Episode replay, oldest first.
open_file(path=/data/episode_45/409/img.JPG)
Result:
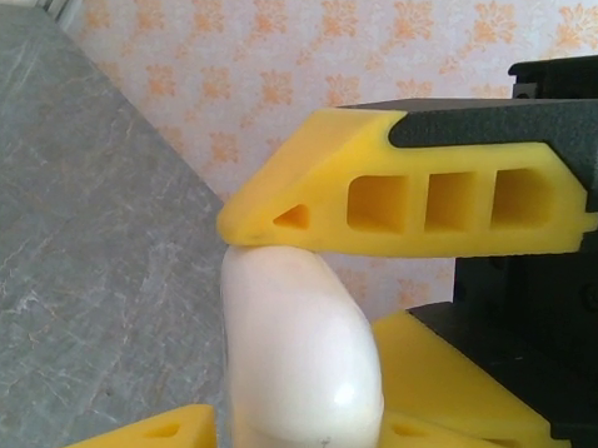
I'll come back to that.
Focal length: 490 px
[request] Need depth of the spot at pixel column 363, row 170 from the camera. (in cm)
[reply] about 8.4 centimeters
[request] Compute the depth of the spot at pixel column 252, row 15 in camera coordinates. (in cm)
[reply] about 67.8 centimeters
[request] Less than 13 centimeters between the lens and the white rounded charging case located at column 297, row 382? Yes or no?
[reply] yes
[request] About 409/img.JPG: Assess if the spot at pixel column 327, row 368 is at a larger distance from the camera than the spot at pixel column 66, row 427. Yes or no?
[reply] no
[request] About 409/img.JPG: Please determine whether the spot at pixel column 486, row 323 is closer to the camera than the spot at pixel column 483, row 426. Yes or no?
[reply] no
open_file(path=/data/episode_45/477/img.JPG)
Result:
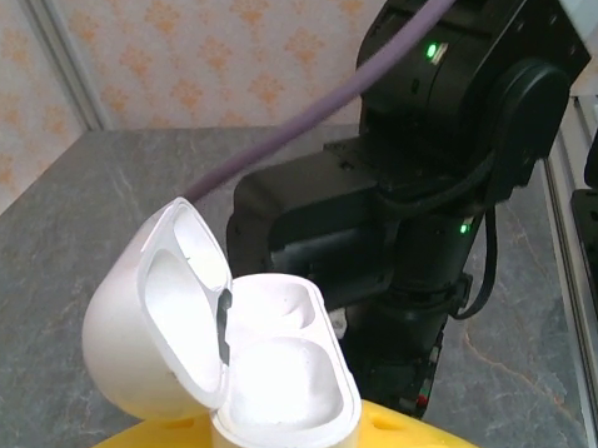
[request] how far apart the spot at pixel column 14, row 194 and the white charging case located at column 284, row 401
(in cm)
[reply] about 80.3 centimeters
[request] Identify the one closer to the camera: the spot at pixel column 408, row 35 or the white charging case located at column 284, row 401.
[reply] the white charging case located at column 284, row 401
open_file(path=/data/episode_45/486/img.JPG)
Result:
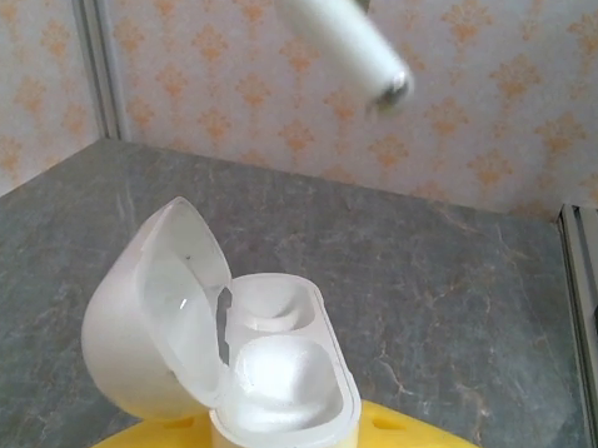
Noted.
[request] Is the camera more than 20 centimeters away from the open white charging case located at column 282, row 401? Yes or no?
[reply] no
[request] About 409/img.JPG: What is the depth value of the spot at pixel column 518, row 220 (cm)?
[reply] about 9.1 centimeters
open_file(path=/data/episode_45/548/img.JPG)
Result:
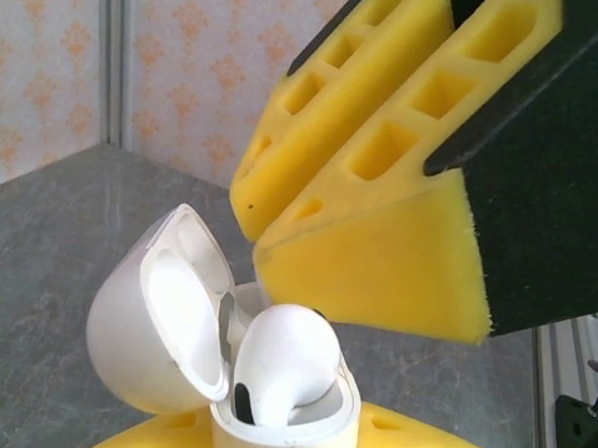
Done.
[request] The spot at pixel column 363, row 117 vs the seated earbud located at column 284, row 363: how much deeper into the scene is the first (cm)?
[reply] about 3.6 centimeters
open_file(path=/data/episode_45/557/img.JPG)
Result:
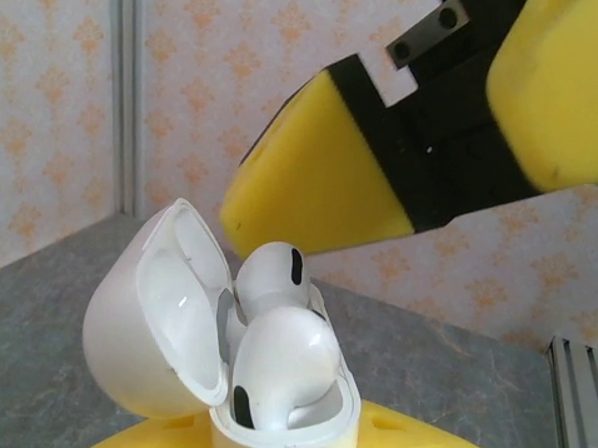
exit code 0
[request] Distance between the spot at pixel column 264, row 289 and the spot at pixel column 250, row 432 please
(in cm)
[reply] about 3.5 centimeters
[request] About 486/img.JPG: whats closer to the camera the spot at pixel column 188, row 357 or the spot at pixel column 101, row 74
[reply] the spot at pixel column 188, row 357
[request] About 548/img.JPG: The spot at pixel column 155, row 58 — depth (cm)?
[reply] about 77.9 centimeters
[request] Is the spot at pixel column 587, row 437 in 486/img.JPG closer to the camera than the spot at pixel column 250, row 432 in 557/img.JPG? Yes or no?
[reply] no
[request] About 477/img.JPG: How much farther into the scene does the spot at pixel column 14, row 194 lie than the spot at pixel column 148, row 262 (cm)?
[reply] about 67.0 centimeters
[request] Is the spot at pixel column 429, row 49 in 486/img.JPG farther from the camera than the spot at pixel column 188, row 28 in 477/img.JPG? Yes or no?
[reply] no
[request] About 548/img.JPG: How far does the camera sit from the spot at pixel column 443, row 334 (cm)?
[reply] about 8.4 centimeters
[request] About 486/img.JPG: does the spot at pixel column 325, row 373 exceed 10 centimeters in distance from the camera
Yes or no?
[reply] no
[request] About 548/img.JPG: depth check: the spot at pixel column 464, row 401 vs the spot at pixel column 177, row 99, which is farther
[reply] the spot at pixel column 177, row 99
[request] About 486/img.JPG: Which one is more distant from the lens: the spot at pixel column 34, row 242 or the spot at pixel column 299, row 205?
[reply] the spot at pixel column 299, row 205
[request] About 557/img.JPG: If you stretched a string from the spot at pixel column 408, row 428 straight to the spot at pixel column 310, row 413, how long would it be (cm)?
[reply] about 1.8 centimeters
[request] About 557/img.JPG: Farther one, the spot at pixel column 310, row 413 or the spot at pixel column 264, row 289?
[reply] the spot at pixel column 264, row 289
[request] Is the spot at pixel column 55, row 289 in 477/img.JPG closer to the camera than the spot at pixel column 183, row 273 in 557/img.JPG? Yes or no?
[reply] no
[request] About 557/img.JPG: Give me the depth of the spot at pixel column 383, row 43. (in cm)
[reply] about 65.5 centimeters
